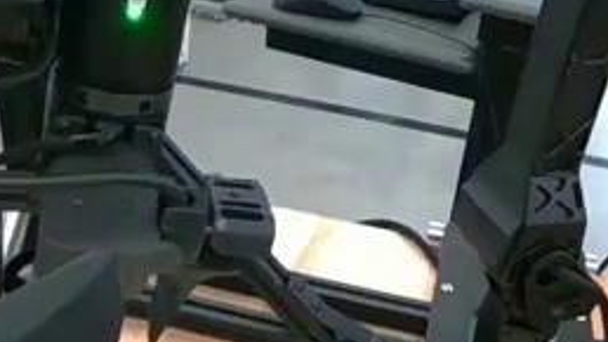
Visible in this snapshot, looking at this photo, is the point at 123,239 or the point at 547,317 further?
the point at 547,317

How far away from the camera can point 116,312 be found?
108 mm

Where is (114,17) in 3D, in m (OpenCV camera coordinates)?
(-0.080, -0.065, 0.320)

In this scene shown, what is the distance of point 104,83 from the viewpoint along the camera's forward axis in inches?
13.18

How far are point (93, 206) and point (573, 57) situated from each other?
0.279 metres

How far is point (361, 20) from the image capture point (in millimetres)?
1018

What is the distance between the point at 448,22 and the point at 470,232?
57.5 centimetres

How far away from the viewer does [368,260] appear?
68.0cm

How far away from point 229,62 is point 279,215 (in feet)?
7.828

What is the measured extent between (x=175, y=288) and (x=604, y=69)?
0.898 ft

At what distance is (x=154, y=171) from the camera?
34.5cm

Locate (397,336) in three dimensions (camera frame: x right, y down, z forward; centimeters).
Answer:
(7.2, 12.7, 59.2)

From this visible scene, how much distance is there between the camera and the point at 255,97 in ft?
9.181

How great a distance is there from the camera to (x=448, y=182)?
93.70 inches

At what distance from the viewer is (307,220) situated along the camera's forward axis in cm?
72.6

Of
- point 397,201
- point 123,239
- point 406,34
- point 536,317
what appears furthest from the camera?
point 397,201

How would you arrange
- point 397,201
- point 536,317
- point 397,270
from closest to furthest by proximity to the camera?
1. point 536,317
2. point 397,270
3. point 397,201

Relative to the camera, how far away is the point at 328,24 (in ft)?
3.285

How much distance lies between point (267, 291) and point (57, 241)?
25.8 centimetres

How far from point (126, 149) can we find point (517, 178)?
0.825 ft

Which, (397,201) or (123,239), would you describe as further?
(397,201)

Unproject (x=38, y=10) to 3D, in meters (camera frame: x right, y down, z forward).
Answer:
(-0.108, -0.066, 0.310)

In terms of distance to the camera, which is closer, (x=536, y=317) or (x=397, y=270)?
(x=536, y=317)
